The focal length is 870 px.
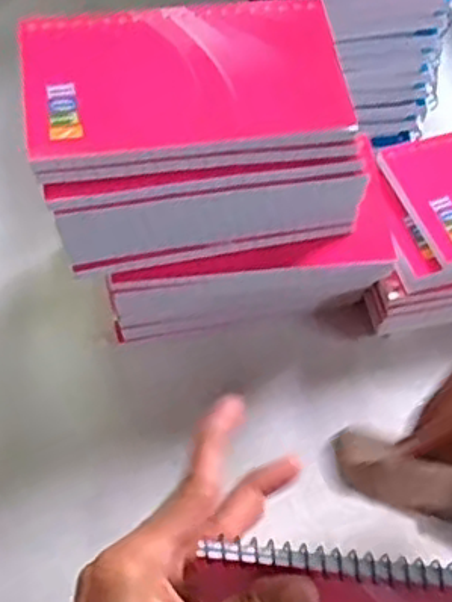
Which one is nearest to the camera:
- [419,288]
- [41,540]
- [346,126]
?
[346,126]

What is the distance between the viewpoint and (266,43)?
393 mm

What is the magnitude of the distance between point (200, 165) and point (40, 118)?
67 mm

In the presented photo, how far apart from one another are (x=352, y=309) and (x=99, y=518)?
7.00 inches

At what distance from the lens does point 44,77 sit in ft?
1.248

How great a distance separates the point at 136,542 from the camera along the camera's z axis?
319 millimetres

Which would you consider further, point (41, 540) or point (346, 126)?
point (41, 540)

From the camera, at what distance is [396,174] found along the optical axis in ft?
1.549

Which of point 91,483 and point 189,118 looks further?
point 91,483

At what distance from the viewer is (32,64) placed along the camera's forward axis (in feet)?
1.263

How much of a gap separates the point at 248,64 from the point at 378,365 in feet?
0.556

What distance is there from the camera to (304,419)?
45.0 cm

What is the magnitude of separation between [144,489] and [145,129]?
0.170 metres

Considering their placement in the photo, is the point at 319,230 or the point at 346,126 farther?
the point at 319,230

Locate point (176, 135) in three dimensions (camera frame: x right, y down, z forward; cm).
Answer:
(-2.0, -6.6, 37.1)

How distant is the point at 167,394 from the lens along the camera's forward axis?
0.452 meters

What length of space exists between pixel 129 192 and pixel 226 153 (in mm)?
43

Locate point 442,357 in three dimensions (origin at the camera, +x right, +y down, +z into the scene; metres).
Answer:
(0.116, 0.030, 0.460)

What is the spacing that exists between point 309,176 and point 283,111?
0.093 feet

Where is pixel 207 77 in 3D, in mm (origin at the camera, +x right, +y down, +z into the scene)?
(-7, -92, 384)

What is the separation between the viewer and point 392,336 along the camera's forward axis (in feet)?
1.539

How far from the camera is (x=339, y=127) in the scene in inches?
14.48

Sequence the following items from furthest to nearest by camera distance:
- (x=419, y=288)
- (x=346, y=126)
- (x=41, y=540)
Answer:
(x=419, y=288)
(x=41, y=540)
(x=346, y=126)
